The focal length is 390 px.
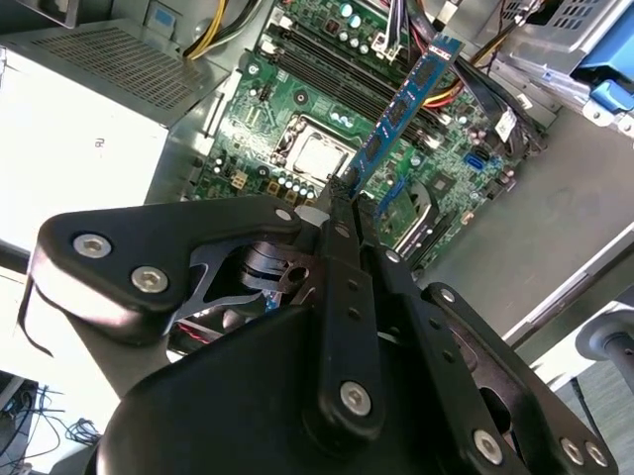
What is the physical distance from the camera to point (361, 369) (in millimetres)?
69

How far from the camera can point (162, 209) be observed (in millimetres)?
91

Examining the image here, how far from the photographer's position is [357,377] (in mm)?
67

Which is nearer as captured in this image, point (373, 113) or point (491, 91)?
point (491, 91)

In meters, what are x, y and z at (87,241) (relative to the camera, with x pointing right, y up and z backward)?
(-0.042, -0.001, -0.073)

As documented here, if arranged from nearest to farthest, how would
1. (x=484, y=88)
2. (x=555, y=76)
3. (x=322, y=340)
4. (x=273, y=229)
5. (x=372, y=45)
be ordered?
(x=322, y=340)
(x=273, y=229)
(x=555, y=76)
(x=484, y=88)
(x=372, y=45)

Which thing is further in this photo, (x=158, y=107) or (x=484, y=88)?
(x=484, y=88)

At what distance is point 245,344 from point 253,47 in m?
0.292

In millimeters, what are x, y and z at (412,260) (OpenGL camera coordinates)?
(98, -25, -397)

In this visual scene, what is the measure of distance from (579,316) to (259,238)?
215 millimetres

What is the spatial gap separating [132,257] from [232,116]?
0.278 m

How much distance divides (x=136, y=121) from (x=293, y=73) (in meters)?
0.152

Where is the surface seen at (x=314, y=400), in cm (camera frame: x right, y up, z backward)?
(0.0, -2.6, -6.2)

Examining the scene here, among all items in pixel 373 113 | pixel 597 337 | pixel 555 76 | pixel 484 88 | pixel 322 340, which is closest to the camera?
pixel 322 340

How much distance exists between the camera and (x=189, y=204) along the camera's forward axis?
0.321 ft

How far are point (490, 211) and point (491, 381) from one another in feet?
0.939

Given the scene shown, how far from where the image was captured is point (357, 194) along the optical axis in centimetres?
15.8

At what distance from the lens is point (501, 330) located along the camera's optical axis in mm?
267

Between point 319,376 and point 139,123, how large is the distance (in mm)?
172

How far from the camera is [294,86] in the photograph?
0.315 metres

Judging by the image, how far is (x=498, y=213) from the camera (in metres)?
0.344

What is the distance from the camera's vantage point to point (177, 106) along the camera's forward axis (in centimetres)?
21.9

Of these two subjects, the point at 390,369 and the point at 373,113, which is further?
the point at 373,113
